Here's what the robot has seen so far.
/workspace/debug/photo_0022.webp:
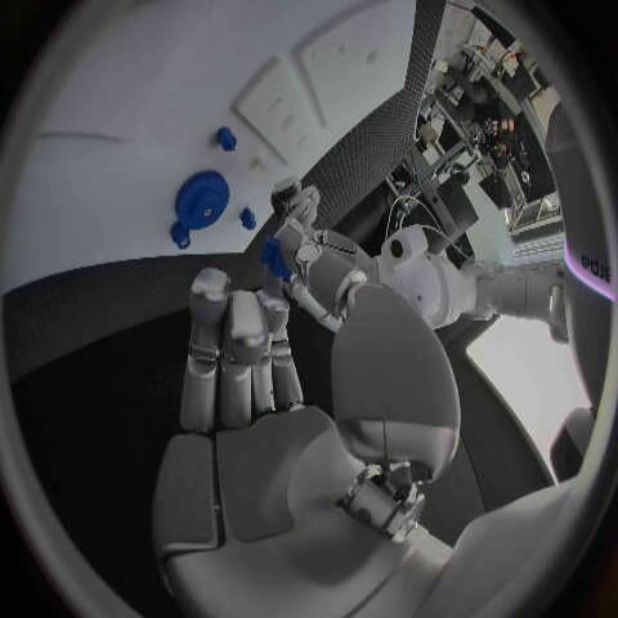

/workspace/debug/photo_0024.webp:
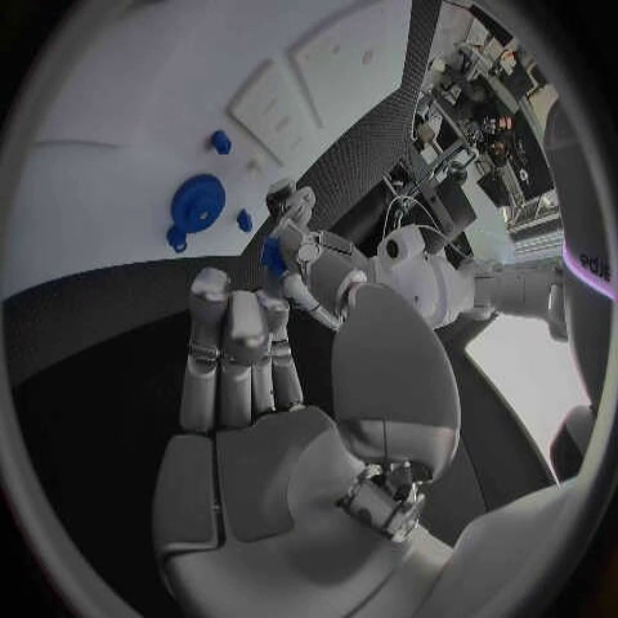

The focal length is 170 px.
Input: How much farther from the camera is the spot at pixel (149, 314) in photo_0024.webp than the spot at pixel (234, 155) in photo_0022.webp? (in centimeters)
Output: 9 cm.
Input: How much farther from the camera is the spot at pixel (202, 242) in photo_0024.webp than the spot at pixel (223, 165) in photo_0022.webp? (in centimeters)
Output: 7 cm.
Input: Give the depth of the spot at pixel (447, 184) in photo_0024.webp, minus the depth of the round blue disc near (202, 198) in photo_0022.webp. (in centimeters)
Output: 65 cm.
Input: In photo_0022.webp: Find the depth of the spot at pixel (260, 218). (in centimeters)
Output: 27 cm.
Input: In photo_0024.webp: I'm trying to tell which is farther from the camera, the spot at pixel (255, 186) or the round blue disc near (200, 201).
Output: The spot at pixel (255, 186).
